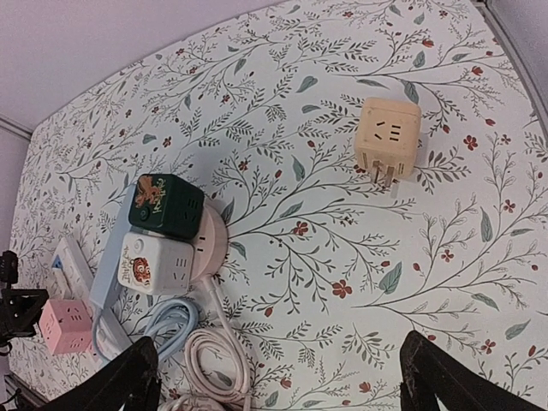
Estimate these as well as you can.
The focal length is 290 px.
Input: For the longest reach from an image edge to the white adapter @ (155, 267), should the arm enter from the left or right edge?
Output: right
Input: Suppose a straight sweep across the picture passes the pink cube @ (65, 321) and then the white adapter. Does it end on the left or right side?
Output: right
